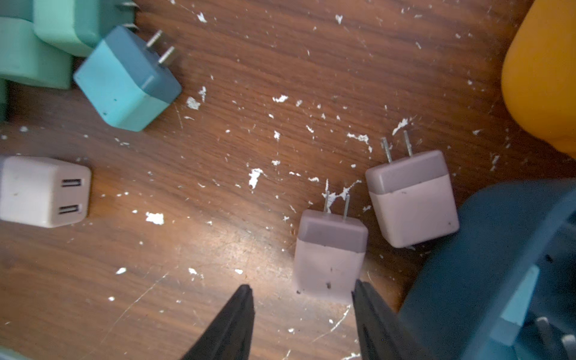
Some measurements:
> Along the gripper frame's vertical axis, how far is the dark teal bin near <486, 243> from where the gripper points? Measure in meters. Roughly is fine. Positive means down.
-0.02
> How far must the arm move sideways so the gripper is aligned with the dark teal bin near <486, 243>? Measure in meters. Roughly is fine. Count right as positive.
0.09
